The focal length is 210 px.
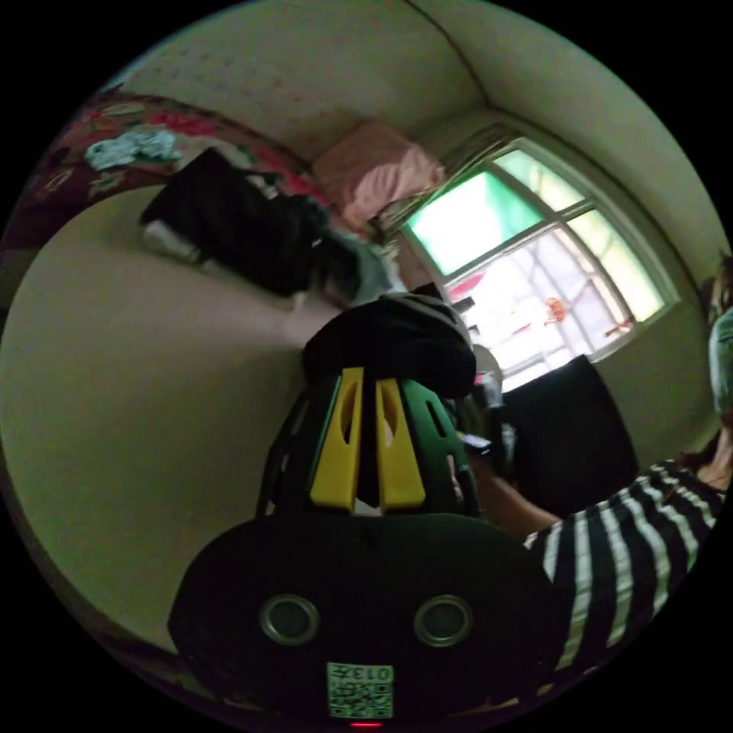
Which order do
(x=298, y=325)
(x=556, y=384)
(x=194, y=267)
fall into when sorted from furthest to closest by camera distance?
(x=556, y=384) → (x=298, y=325) → (x=194, y=267)

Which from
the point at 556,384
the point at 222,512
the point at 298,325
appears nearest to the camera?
the point at 222,512

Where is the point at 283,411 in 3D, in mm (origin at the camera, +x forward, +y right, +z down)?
(389, -164, 74)

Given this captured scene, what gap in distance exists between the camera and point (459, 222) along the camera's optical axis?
5.604ft

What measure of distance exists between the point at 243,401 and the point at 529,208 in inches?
103.28

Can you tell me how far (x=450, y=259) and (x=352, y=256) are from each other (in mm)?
1631

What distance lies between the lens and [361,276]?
587mm

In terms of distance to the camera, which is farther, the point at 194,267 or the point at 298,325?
the point at 298,325

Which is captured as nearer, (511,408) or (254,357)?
(254,357)

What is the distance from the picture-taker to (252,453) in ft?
1.001

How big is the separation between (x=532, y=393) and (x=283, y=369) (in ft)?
4.345

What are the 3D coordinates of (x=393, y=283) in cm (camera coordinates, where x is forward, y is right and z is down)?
(64.7, 7.9, -28.6)

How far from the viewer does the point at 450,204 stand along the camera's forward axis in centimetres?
172.6

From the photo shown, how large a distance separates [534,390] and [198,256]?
5.139 ft

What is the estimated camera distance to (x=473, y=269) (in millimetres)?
1676

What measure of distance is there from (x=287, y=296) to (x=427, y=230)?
2.050 m

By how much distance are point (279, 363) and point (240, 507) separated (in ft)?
0.936

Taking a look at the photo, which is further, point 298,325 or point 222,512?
point 298,325

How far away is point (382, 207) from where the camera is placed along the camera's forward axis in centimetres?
166.9

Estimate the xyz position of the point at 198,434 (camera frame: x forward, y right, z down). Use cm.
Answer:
(24.9, -25.1, 9.0)

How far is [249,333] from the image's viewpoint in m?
0.394

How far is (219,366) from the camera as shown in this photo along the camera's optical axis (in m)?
0.318

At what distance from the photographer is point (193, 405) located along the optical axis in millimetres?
258
